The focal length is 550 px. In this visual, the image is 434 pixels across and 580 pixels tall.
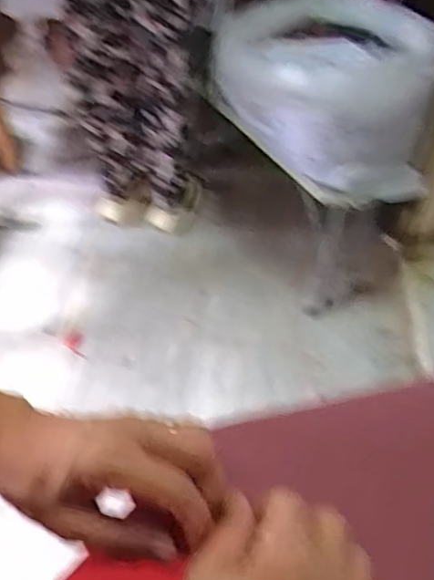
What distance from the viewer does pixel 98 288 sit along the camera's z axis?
159.7cm

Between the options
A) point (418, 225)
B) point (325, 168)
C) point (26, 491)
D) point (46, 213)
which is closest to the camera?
point (26, 491)

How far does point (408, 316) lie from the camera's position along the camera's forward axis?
1510mm

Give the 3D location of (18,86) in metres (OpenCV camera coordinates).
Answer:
(-0.794, -0.813, 2.293)

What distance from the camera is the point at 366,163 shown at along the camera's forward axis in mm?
1237

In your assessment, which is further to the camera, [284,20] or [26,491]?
[284,20]

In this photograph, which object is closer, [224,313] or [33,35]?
[224,313]

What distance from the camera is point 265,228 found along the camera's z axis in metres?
1.719

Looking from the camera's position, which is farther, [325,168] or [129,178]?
[129,178]

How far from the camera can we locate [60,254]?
1693 mm

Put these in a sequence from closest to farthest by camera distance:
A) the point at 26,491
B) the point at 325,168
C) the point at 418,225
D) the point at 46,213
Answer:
the point at 26,491 < the point at 325,168 < the point at 418,225 < the point at 46,213

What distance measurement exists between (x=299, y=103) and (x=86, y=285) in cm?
78.9

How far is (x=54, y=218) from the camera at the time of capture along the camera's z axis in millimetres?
1881

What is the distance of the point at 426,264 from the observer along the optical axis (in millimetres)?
1595

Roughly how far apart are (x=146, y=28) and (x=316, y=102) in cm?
46.0

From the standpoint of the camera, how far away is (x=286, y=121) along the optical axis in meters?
1.249

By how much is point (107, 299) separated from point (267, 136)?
0.630m

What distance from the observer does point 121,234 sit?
5.694 ft

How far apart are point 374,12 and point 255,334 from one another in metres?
0.840

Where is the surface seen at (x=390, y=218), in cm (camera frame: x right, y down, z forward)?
(51.1, -20.9, 162.5)

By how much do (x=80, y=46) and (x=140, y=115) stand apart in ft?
0.715

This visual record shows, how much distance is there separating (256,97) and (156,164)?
452 mm

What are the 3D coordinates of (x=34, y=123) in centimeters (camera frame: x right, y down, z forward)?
(-72.3, -65.5, 225.3)
